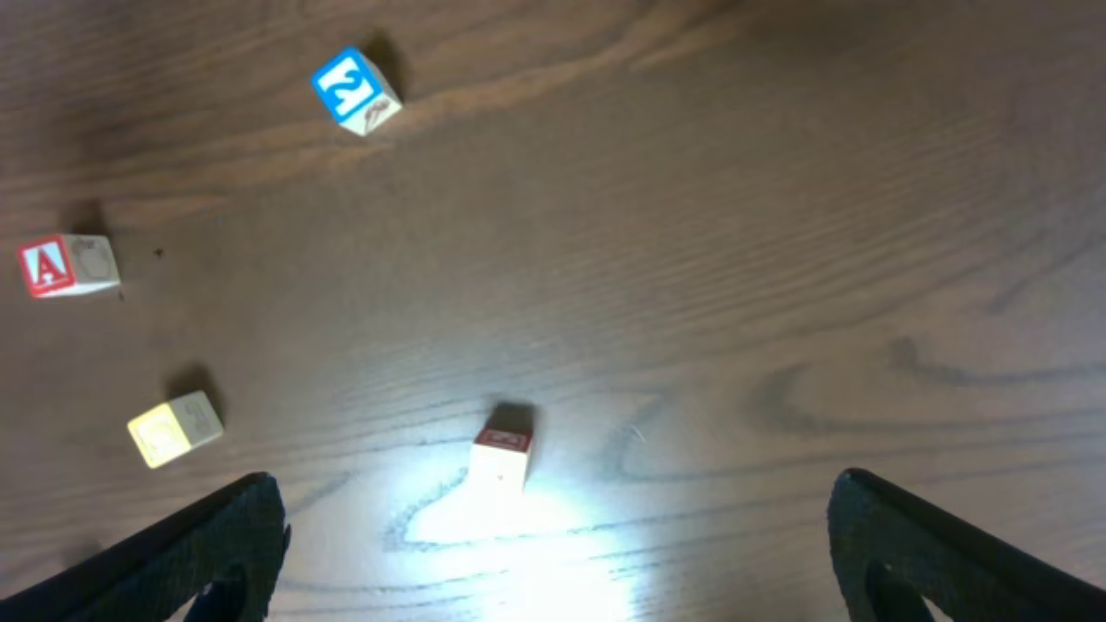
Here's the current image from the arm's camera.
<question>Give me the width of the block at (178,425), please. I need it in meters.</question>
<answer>Best guess: 0.029 m.</answer>
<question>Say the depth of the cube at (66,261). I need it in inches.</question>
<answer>Looks like 12.3 in.</answer>
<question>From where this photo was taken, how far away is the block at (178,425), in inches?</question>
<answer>I'd say 12.4 in.</answer>
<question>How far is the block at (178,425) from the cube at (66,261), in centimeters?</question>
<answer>Best guess: 11.1 cm.</answer>
